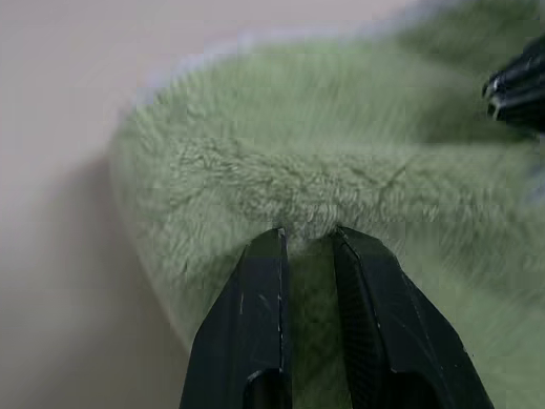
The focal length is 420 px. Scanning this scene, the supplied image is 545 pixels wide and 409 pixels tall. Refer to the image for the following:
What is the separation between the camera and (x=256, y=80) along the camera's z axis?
11.1 cm

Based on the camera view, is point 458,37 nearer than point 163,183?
No

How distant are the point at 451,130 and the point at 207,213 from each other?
0.225ft

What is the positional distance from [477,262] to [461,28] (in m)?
0.079

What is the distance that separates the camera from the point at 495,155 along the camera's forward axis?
105mm

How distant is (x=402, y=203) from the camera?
99 millimetres

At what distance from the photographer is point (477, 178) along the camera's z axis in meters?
0.101

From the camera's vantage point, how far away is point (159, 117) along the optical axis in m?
0.100

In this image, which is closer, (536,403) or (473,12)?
(536,403)

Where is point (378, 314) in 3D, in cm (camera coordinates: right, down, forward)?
(1.7, 1.8, 6.6)

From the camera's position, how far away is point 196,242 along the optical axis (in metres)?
0.095

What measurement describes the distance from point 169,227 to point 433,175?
0.211ft

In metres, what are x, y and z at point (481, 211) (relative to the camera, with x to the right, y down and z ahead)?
(0.050, 0.002, 0.099)

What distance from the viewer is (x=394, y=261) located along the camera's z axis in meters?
0.078

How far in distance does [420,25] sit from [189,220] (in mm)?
98

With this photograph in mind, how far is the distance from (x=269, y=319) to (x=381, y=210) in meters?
0.046

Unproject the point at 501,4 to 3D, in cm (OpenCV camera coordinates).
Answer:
(7.5, -6.6, 13.5)

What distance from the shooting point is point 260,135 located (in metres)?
0.106

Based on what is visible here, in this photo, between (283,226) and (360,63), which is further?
(360,63)

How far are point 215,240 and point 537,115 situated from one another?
0.273ft

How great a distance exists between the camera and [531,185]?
102 millimetres
